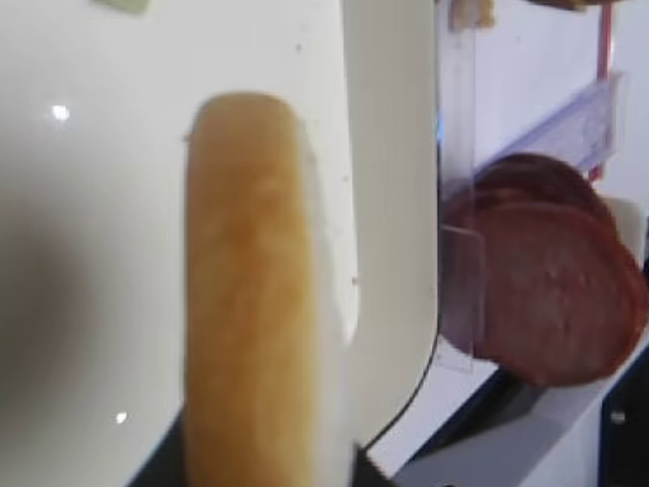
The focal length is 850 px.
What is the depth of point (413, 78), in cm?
23.1
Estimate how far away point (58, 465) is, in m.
0.192
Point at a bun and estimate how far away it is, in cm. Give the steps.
Location: (268, 448)
Edge pixels: (186, 353), (341, 342)
Apparent size = sqrt((341 - 186)^2 + (353 - 342)^2) = 155 px
Physical size ≈ 1.5 cm
Distance = focal length * physical size / apparent size = 850 * 1.5 / 155 = 8.2 cm
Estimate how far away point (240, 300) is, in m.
0.078
